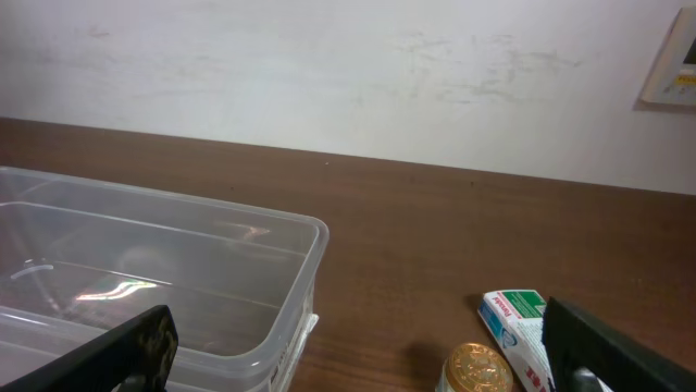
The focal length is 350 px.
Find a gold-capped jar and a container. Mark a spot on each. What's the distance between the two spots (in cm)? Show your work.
Gold-capped jar: pixel (476, 371), depth ≈ 22.0 cm
Container: pixel (114, 249), depth ≈ 33.2 cm
Offset across the image ≈ 30.6 cm
Depth offset = 33.2 - 22.0 = 11.2 cm
Total distance = √(offset across the image² + depth offset²) = √(30.6² + 11.2²) = 32.6 cm
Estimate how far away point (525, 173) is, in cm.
61.4
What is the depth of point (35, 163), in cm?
53.5
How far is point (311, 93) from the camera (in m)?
0.60
